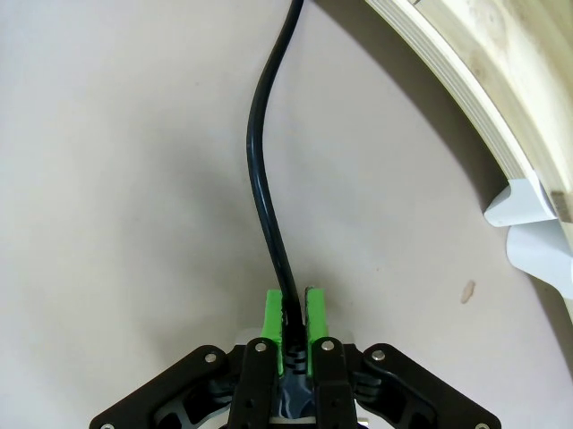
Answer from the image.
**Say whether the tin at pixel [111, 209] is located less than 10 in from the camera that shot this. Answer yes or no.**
No tin in view, so I can't say.

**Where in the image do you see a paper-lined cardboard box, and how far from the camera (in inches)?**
I don't see the paper-lined cardboard box anywhere in the frame.

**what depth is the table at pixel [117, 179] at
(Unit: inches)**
Estimated at 5.9 in.

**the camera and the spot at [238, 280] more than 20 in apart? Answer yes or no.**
no

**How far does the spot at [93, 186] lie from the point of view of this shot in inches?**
About 5.8 in.

